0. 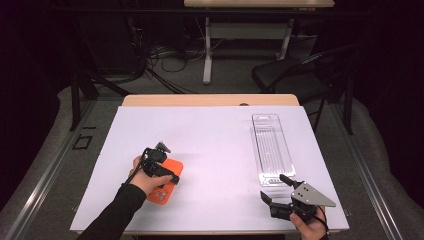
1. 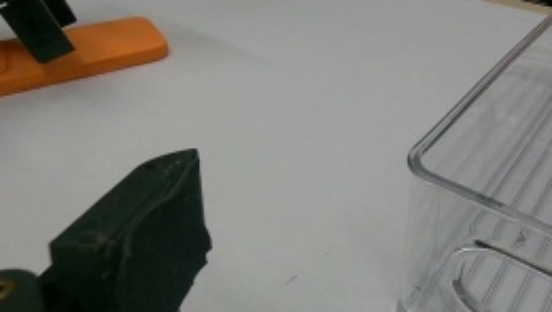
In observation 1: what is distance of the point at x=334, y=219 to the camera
About 0.215 m.
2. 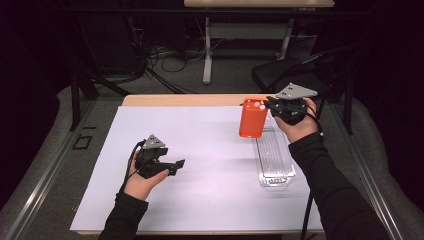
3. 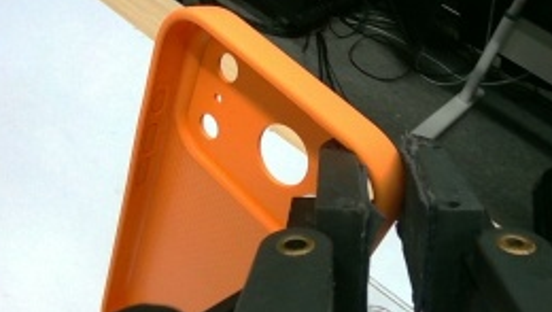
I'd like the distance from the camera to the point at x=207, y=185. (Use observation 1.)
About 0.243 m.
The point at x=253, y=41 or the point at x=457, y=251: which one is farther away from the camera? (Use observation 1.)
The point at x=253, y=41.
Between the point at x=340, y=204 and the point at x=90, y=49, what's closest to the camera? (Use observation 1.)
The point at x=340, y=204.
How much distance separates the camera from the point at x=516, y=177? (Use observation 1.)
About 0.227 m.
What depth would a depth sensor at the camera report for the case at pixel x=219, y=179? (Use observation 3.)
About 0.117 m.
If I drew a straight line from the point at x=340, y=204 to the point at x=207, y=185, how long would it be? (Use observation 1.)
About 0.069 m.
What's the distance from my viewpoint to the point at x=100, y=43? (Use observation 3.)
About 0.491 m.
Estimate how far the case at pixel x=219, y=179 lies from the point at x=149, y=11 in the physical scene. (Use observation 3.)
About 0.523 m.
